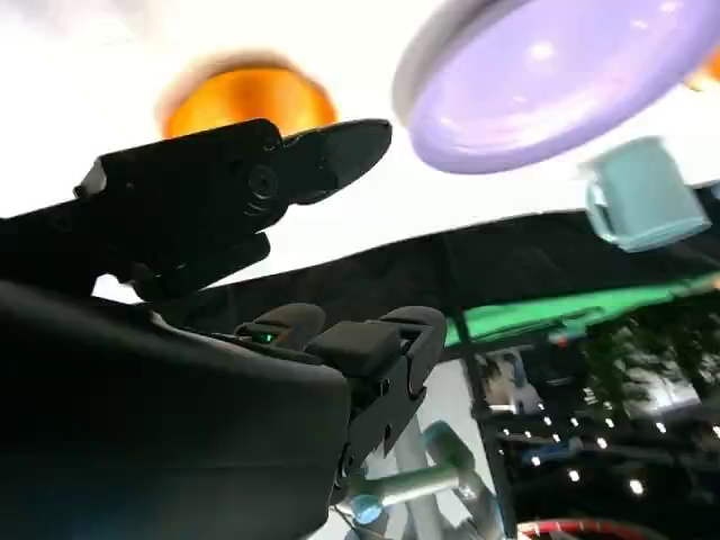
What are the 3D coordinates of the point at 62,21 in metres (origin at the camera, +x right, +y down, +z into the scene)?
(-0.127, -0.108, 0.186)

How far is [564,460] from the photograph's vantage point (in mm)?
4393

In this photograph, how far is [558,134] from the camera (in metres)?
0.358

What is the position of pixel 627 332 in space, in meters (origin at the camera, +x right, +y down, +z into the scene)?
(2.424, 0.532, 3.979)

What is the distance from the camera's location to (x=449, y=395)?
1.358 m

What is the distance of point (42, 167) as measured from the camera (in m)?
0.271

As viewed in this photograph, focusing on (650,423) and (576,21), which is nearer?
(576,21)

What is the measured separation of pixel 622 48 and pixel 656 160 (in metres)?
0.191

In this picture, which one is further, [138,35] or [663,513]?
[663,513]

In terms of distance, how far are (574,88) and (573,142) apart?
5.1 centimetres

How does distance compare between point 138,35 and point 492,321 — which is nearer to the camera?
point 138,35

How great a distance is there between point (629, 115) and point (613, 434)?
188.37 inches

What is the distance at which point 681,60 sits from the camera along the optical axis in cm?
28.7

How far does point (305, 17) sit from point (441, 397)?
50.58 inches

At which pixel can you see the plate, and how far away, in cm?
[563, 91], 32.0 cm

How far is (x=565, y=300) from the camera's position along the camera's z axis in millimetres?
905

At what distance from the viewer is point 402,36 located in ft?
0.777

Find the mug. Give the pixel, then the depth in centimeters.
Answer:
(641,203), 42.8 centimeters

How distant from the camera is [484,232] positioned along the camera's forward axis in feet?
2.925
